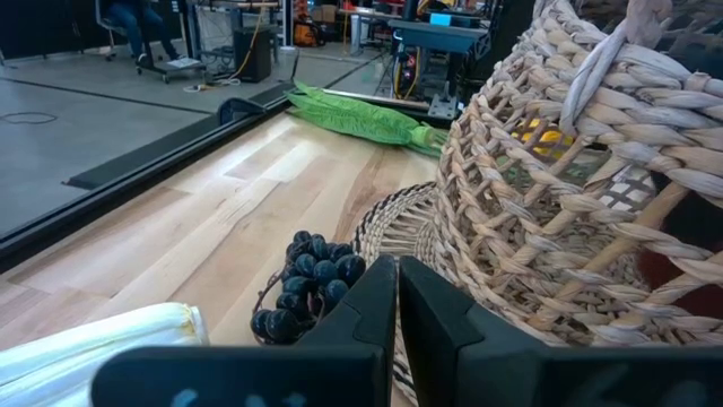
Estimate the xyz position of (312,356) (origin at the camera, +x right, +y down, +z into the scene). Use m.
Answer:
(-0.005, 0.014, 0.034)

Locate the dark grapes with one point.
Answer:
(306,284)

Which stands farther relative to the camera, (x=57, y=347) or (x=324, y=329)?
(x=57, y=347)

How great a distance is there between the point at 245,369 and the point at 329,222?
13.08 inches

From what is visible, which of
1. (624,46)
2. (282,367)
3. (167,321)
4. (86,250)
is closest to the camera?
(282,367)

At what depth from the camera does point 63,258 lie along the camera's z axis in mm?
280

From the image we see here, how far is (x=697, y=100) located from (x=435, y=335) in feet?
0.377

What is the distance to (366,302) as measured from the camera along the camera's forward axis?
0.073m

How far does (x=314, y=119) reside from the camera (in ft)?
2.078

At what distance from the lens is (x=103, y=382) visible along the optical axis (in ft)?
0.115

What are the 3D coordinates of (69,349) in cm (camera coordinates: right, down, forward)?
(-14.0, 6.8, 17.2)

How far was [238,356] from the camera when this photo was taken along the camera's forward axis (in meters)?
0.034

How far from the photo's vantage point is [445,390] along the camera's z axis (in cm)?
6.5

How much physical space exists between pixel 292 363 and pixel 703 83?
0.148 meters

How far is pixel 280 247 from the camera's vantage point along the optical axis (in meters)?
0.323

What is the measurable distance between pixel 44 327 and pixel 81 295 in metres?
0.030

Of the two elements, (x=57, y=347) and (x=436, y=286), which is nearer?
(x=436, y=286)

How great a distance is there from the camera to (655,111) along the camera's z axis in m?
0.119
